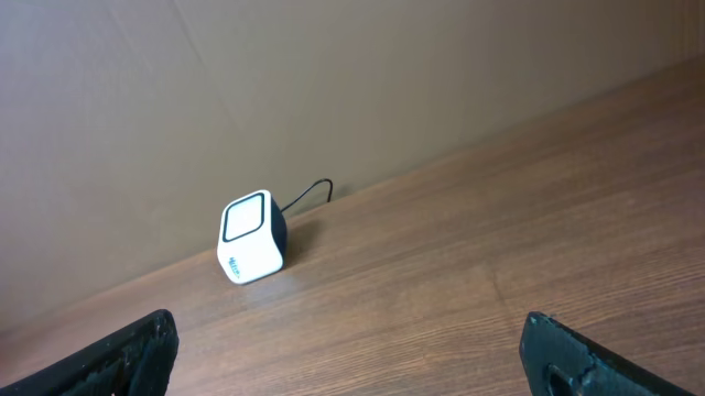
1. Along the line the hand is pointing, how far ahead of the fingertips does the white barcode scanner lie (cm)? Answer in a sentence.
I'd say 38.5 centimetres.
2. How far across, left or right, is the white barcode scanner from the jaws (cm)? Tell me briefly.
Just about 14.2 centimetres left.
